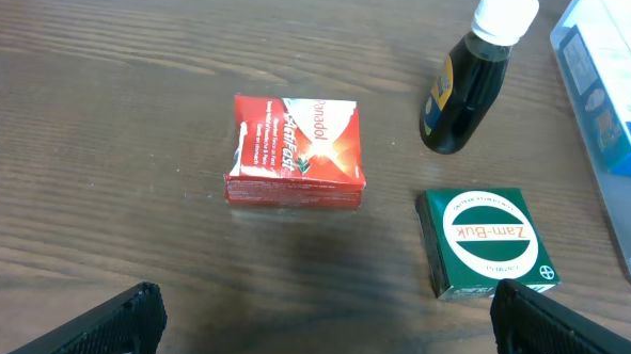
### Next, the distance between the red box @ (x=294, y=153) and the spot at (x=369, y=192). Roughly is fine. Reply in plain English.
The estimated distance from the spot at (x=369, y=192) to the red box @ (x=294, y=153) is 63 millimeters.

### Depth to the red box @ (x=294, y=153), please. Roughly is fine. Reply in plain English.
The range from the camera to the red box @ (x=294, y=153) is 214 millimeters.

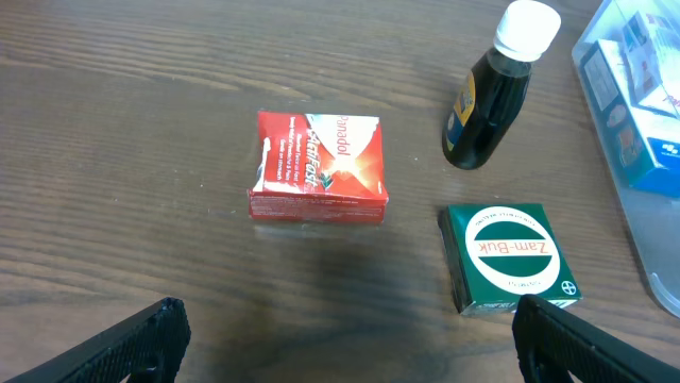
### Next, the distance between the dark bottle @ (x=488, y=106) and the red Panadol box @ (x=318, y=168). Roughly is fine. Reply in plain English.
The estimated distance from the red Panadol box @ (x=318, y=168) to the dark bottle @ (x=488, y=106) is 116 millimeters.

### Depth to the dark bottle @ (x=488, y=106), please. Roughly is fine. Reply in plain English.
The range from the camera to the dark bottle @ (x=488, y=106) is 221 millimeters.

